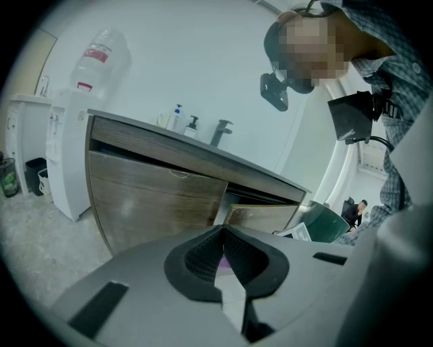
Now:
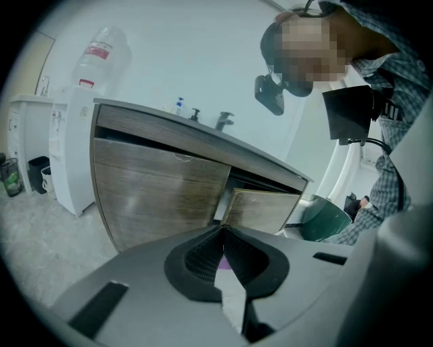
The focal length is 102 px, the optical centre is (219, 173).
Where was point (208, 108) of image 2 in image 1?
[207, 114]
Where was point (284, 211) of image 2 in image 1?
[282, 222]
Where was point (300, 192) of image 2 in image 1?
[298, 203]
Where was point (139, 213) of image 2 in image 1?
[135, 225]
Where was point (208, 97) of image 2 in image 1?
[206, 104]
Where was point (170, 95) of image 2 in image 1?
[168, 101]
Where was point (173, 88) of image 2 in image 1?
[171, 94]
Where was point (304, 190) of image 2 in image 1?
[301, 201]
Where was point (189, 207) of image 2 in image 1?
[186, 221]
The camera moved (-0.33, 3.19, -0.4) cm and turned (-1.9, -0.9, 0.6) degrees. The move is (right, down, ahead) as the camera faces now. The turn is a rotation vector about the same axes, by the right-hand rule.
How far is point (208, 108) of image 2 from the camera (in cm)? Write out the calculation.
Match in image 1: (207, 114)
Lens distortion: too large to triangulate
Estimated depth: about 61.2 cm
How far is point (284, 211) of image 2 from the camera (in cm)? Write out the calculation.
Match in image 1: (282, 222)
Lens distortion: too large to triangulate
Estimated depth: about 38.2 cm
